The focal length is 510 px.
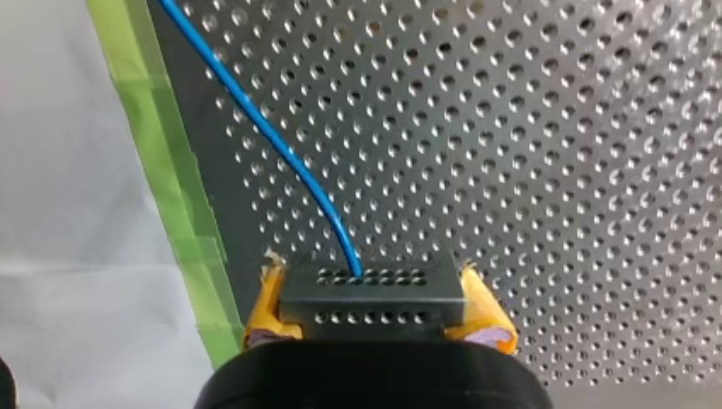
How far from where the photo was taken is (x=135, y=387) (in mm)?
515

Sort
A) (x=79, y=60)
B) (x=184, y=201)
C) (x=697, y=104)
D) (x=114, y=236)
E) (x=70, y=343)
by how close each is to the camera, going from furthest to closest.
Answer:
(x=70, y=343) > (x=114, y=236) > (x=184, y=201) > (x=79, y=60) > (x=697, y=104)

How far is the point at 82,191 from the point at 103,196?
17mm

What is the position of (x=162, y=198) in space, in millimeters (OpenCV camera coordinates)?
(-153, -15, 391)

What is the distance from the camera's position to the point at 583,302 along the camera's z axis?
392mm

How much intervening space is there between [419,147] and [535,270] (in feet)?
0.43

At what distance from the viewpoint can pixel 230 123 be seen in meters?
0.35

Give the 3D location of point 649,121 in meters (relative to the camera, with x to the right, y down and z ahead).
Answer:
(0.177, -0.060, 0.318)

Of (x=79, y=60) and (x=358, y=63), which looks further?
(x=79, y=60)

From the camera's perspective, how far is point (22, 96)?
368 millimetres

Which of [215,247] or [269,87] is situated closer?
[269,87]

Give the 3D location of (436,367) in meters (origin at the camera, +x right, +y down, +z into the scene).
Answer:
(0.012, 0.025, 0.085)

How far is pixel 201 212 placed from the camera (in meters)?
0.39

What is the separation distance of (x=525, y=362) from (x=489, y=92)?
233 mm

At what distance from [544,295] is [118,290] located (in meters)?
0.36

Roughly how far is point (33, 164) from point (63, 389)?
0.867 ft

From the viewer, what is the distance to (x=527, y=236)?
371 mm

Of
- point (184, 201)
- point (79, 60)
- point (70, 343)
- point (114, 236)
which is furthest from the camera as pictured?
point (70, 343)

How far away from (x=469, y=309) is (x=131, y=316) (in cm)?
41.7

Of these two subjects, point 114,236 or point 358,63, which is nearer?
point 358,63

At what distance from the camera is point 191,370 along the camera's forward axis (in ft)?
1.60

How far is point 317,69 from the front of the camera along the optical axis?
0.33m

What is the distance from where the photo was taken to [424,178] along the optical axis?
0.35 metres
